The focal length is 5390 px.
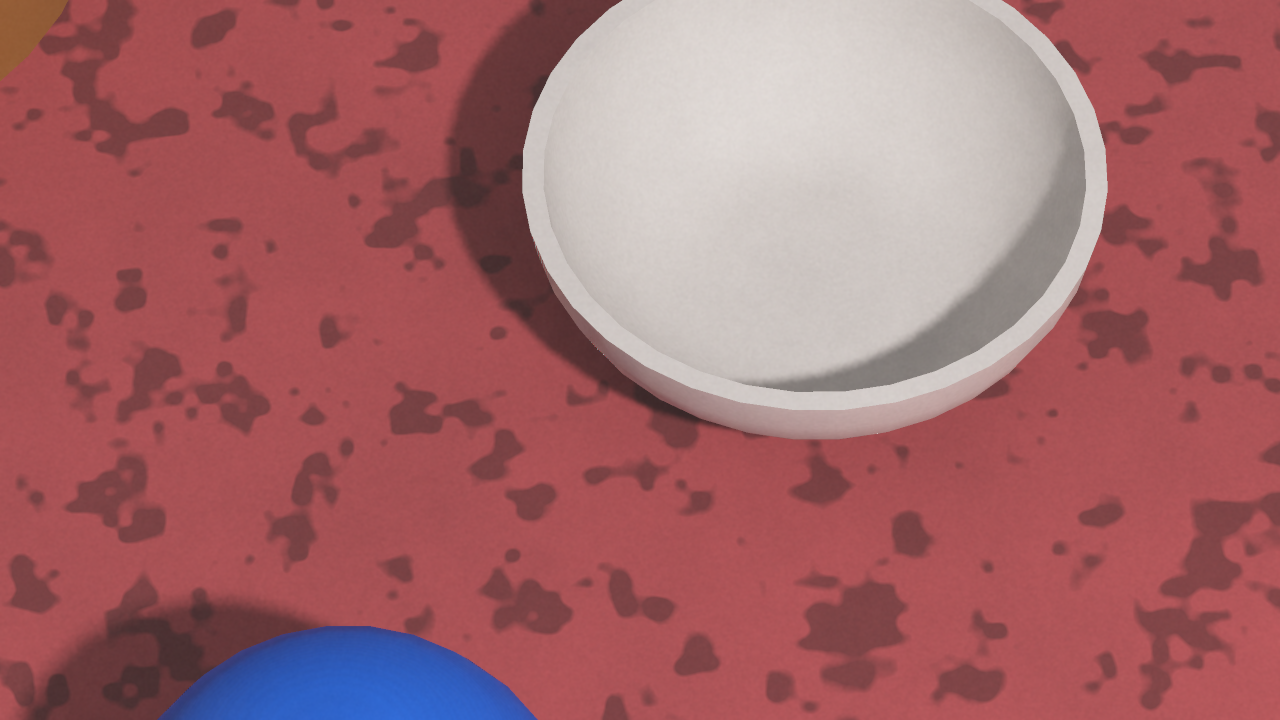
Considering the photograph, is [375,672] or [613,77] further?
[613,77]

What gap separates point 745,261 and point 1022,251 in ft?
0.13

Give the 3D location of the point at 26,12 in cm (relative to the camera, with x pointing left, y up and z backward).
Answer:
(9.1, 5.1, -79.7)

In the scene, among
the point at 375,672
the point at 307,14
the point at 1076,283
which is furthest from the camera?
the point at 307,14

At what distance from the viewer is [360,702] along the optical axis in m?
0.67

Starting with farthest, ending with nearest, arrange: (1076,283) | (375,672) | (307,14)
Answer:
1. (307,14)
2. (1076,283)
3. (375,672)

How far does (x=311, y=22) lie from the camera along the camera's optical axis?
80.7 cm

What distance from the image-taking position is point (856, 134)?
0.79 meters

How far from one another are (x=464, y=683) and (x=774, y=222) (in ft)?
0.41

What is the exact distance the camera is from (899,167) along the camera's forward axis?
30.88 inches

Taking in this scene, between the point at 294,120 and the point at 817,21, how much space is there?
7.9 centimetres

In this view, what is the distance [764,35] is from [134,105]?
95mm

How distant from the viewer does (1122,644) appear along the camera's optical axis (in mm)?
742

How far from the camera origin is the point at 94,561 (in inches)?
29.60

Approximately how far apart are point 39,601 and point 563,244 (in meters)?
0.09

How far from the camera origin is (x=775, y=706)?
73.7 cm

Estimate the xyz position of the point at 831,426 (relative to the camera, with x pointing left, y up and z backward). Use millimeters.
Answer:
(-26, -9, -735)

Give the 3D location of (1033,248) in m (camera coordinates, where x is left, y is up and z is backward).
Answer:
(-0.056, 0.016, -0.767)

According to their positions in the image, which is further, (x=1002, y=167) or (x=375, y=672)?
(x=1002, y=167)

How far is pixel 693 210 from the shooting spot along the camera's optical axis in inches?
30.76

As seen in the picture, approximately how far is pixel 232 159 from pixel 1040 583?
5.42 inches

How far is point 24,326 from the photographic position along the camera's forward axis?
775mm
